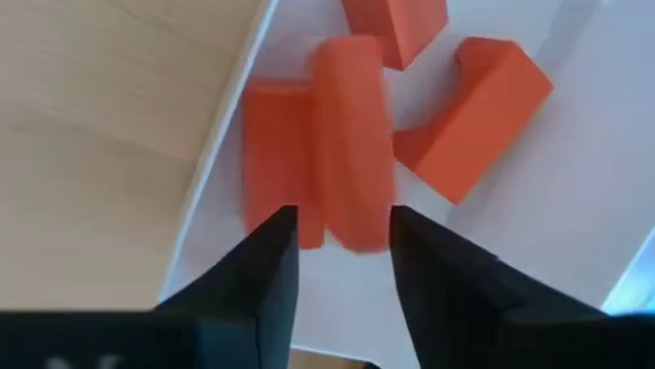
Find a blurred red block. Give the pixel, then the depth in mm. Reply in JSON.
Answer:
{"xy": [351, 142], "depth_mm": 129}

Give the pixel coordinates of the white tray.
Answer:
(555, 218)

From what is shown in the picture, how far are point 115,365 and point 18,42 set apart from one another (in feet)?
0.515

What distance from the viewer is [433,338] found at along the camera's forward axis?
0.084 m

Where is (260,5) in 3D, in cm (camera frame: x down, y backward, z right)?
(-7.1, -16.3, -2.7)

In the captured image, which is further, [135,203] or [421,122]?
[421,122]

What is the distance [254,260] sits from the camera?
0.257 ft

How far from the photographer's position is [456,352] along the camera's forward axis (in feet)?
0.246

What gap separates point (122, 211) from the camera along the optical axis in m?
0.175

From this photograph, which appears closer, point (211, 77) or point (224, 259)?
point (224, 259)

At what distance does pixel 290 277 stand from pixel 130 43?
4.61 inches

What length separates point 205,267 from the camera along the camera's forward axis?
0.195 metres

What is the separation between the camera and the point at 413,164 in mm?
188

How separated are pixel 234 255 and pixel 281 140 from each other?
0.245ft

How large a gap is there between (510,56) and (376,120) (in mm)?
86

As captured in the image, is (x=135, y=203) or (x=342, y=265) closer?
(x=135, y=203)

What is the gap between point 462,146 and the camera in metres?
0.189

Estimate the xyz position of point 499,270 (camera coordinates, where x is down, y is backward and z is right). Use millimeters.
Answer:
(15, -77, 30)

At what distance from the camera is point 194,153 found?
0.579 ft
